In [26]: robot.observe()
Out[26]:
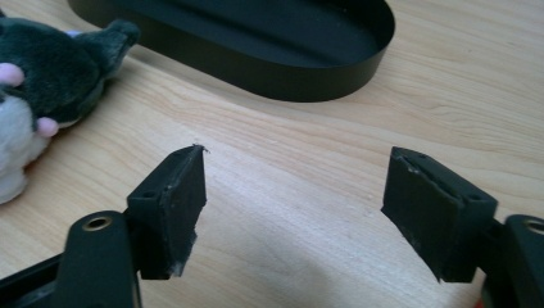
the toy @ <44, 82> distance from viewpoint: 5.4 inches
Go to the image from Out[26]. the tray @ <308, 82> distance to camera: 7.1 inches
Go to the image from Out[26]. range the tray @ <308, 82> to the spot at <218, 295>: 5.2 inches
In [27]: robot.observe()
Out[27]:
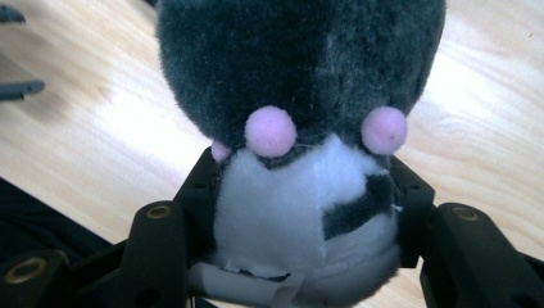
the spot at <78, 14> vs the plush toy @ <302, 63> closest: the plush toy @ <302, 63>
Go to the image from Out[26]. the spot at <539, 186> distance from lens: 6.7 inches
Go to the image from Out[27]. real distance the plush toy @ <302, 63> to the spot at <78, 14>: 12.3 inches
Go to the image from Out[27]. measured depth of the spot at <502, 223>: 10.7 inches
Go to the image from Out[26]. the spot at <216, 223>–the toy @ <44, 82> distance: 4.3 inches
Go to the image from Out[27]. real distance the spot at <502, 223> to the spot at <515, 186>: 1.5 inches
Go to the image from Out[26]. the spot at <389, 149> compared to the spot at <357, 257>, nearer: the spot at <357, 257>
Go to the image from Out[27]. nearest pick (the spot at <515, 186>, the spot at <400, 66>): the spot at <400, 66>
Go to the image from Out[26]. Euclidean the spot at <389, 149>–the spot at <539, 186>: 3.7 inches
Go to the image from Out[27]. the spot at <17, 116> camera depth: 11.4 inches
